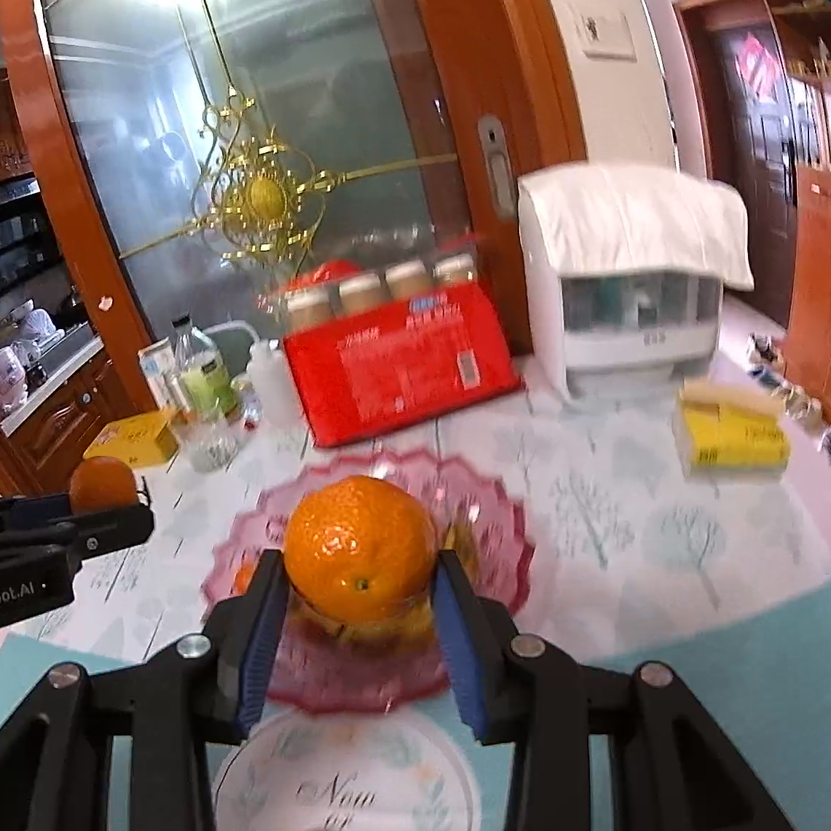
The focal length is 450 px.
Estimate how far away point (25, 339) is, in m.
1.335
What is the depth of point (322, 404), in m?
0.555
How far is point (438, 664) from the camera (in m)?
0.280
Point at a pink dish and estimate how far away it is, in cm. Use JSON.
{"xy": [318, 674], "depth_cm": 30.6}
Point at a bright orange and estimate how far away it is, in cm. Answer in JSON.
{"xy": [358, 540], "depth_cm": 10.5}
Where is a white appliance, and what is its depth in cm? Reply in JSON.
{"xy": [630, 250], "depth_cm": 36.8}
